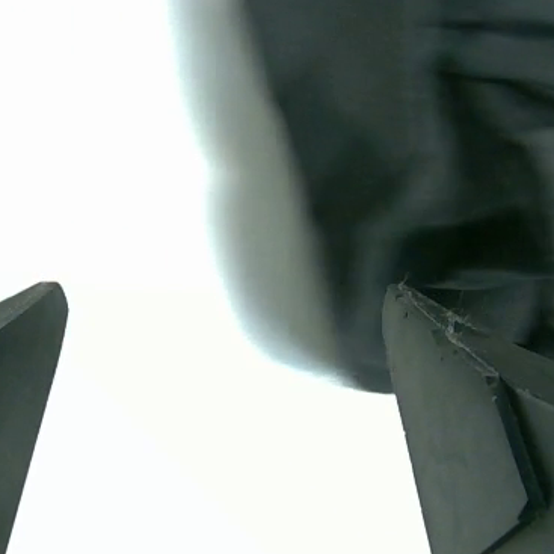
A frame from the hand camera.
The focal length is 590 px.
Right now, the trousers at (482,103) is 0.129m from the gripper tips.
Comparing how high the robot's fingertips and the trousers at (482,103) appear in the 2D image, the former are lower.
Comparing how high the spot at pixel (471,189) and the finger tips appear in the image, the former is higher.
